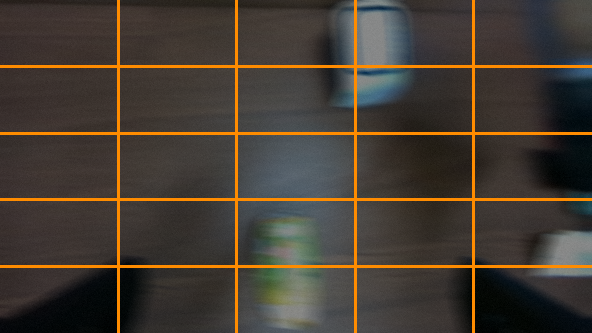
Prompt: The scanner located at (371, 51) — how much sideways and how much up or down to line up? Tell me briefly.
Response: The move is 0.095 m right and 0.036 m up.

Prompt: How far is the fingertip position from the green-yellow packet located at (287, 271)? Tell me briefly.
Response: Estimated at 0.291 m.

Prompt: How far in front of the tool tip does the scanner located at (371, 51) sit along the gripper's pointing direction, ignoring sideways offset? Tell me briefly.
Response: The scanner located at (371, 51) is 0.347 m ahead.

